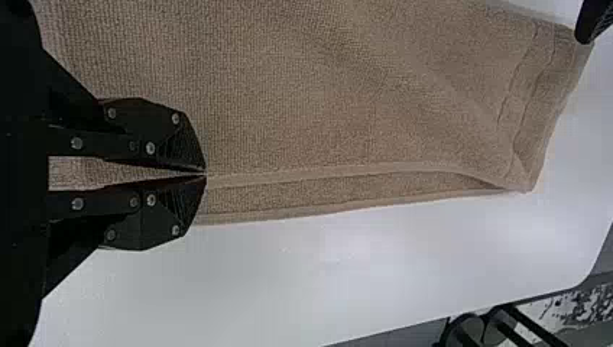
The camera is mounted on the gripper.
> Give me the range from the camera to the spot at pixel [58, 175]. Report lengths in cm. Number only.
18.4
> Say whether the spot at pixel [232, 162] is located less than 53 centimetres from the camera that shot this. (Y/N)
Y
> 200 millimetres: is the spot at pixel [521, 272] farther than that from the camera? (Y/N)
Y
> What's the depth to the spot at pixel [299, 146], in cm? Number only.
23.4
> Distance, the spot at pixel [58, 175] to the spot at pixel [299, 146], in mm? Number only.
151
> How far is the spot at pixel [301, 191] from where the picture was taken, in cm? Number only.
24.6
